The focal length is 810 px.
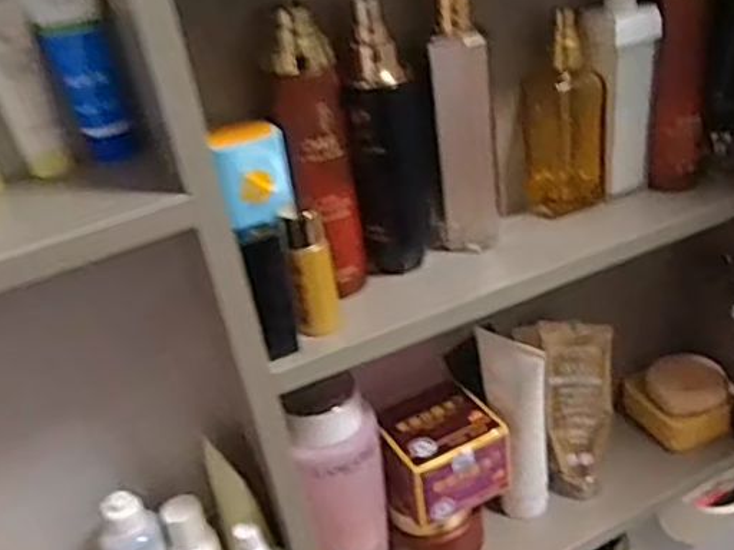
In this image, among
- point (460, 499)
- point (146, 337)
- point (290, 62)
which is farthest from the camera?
point (460, 499)

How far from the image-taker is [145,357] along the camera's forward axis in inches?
20.50

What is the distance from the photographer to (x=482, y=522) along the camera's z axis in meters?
0.636

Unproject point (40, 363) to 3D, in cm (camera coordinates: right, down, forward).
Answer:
(-19.5, 5.3, 50.9)

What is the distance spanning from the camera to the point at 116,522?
520 mm

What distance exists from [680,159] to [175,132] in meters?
0.358

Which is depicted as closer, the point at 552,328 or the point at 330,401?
the point at 330,401

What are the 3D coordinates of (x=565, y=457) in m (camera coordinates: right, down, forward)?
(0.156, 0.144, 0.630)

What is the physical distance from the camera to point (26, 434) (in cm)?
52.7

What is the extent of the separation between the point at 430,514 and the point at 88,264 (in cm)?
28.3

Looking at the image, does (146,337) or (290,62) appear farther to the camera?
(146,337)

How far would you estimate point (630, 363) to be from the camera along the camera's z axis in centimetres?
76.7

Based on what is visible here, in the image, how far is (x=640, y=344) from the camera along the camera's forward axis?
75.9 cm

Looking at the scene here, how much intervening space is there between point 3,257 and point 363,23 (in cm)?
23.3

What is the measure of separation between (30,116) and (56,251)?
0.262 ft

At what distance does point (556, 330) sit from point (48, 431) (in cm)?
34.7

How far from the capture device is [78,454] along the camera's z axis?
1.781 feet

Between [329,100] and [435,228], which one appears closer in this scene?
[329,100]

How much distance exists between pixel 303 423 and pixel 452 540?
0.571ft

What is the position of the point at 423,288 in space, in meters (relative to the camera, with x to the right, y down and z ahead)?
(0.036, 0.009, 0.514)

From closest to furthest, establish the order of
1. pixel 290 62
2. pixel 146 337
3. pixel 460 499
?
pixel 290 62
pixel 146 337
pixel 460 499

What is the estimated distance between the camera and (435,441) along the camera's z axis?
568 millimetres

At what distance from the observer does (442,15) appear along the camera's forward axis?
1.539ft
